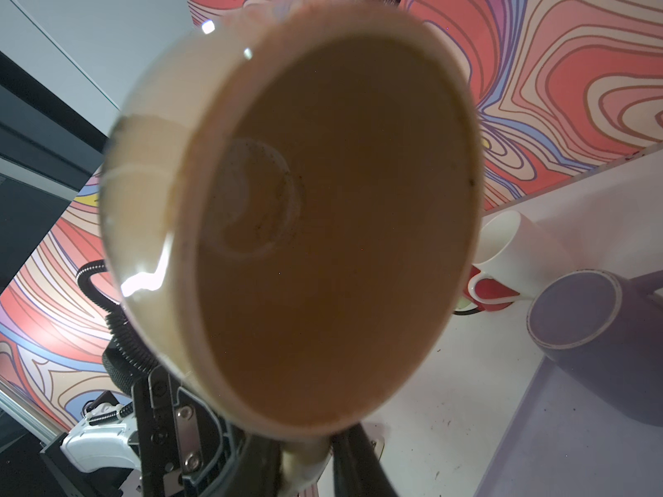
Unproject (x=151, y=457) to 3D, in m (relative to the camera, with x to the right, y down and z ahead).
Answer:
(-0.097, 0.105, 0.139)

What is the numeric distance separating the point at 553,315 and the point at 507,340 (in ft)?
0.579

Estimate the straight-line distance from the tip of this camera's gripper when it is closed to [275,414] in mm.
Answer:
31

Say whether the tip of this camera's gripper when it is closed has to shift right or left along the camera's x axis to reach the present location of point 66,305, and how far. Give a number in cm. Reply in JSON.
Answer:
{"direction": "left", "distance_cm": 70.8}

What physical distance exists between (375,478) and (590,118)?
0.573m

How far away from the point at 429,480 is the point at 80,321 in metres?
0.865

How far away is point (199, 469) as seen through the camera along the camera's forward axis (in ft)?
0.415

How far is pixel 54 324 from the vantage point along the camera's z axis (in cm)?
67.0

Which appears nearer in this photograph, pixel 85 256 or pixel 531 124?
pixel 531 124

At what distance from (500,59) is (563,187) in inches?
8.91

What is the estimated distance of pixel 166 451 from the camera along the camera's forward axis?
141 millimetres

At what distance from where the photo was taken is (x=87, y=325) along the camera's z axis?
68.2 cm

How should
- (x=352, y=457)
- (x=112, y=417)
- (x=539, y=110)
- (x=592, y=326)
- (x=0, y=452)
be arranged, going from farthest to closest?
(x=0, y=452) > (x=539, y=110) > (x=112, y=417) > (x=592, y=326) > (x=352, y=457)

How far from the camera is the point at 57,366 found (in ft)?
2.164

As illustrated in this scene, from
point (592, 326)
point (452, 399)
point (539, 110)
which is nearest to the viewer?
point (592, 326)

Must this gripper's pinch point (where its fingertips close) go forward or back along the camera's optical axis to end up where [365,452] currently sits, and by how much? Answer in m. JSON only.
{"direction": "back", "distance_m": 0.026}

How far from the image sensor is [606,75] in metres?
0.398

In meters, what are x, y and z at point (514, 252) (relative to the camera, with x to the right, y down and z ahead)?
(0.216, 0.005, 0.359)

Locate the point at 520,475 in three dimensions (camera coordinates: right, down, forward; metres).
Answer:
(0.184, 0.210, 0.298)

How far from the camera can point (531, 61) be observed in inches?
16.92

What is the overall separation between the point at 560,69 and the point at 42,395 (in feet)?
4.072

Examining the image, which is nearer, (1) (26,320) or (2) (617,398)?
(2) (617,398)

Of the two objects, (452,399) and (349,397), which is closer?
(349,397)

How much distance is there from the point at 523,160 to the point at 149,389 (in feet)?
2.177

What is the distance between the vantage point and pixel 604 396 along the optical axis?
0.250m

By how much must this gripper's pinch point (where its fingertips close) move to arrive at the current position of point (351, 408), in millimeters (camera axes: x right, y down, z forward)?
(17, -8, -15)

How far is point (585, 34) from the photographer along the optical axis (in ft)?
1.238
